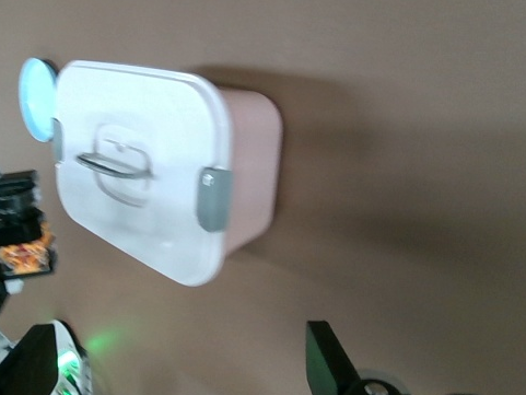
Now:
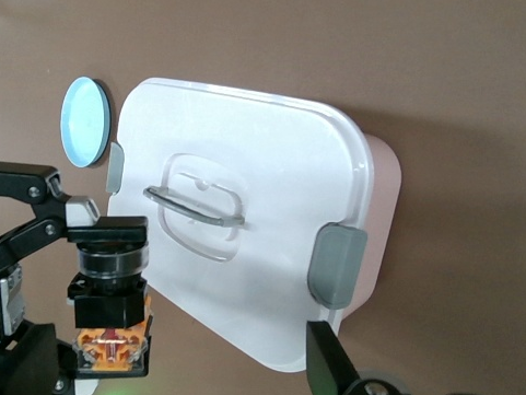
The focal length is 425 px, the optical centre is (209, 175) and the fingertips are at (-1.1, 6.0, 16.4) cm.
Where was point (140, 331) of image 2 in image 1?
[39, 244]
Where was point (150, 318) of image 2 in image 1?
[52, 237]
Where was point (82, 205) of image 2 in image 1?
out of view
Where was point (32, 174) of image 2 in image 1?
out of view
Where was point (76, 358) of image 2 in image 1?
[2, 267]
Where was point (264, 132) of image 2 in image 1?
[155, 101]
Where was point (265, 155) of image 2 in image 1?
[158, 119]
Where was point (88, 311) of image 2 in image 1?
[3, 236]
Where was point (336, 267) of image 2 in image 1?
[210, 200]
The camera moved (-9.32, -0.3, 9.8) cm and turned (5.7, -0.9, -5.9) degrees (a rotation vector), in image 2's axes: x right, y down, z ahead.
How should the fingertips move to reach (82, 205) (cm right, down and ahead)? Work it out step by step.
In image 1: out of view, so can't triangulate
Depth by eye ≈ 20.3 cm
Right of the camera = (x − centre x) × depth / focal length = (82 − 209) × 20.3 / 425 = -6.1 cm
Down from the camera = (y − centre y) × depth / focal length = (205 − 175) × 20.3 / 425 = 1.4 cm
Offset = (right, down, depth) − fingertips = (-6.1, 1.4, 20.3) − (-1.1, 6.0, 16.4) = (-5.0, -4.6, 3.9) cm
Between the fingers? no
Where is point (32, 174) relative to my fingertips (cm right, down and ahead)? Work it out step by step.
In image 1: out of view, so can't triangulate
Depth by eye ≈ 20.1 cm
Right of the camera = (x − centre x) × depth / focal length = (32 − 209) × 20.1 / 425 = -8.4 cm
Down from the camera = (y − centre y) × depth / focal length = (174 − 175) × 20.1 / 425 = 0.0 cm
Offset = (right, down, depth) − fingertips = (-8.4, 0.0, 20.1) − (-1.1, 6.0, 16.4) = (-7.3, -6.0, 3.7) cm
Between the fingers? no
